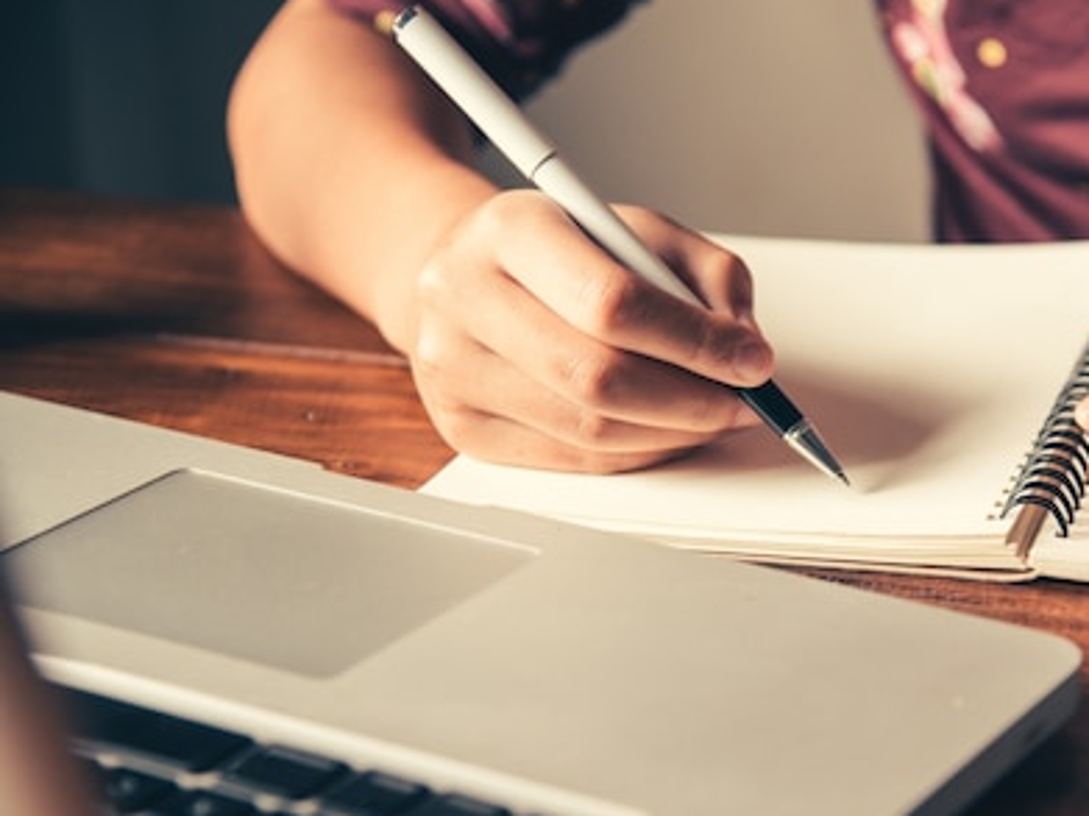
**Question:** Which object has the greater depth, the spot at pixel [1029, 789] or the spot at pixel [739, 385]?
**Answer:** The spot at pixel [739, 385]

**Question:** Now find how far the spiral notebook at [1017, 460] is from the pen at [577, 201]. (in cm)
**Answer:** 10.8 cm

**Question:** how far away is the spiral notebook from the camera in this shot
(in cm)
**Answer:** 60.5 cm

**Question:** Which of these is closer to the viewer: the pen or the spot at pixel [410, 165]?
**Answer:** The pen

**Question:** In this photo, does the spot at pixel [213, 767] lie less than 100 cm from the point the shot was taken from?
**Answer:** Yes

